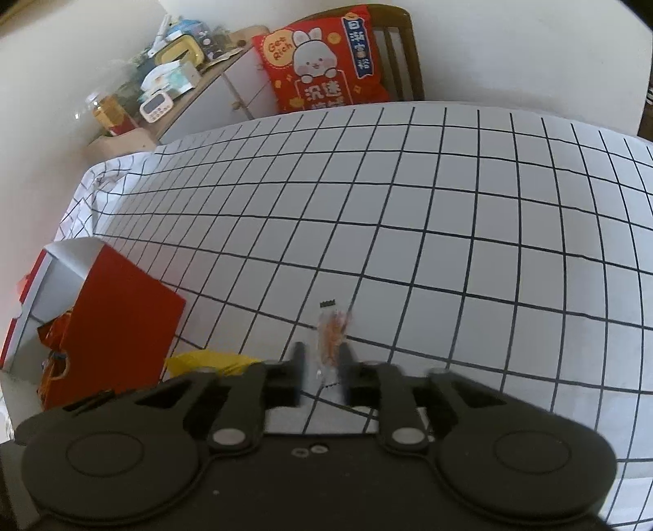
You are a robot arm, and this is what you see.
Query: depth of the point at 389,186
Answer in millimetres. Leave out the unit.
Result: 254
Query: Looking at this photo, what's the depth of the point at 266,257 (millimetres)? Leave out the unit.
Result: 267
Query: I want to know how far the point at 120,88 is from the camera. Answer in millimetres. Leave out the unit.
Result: 553
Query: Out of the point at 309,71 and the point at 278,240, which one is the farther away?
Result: point at 309,71
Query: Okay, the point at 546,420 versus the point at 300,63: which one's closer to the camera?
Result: point at 546,420
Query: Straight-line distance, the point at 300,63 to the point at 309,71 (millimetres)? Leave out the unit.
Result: 36
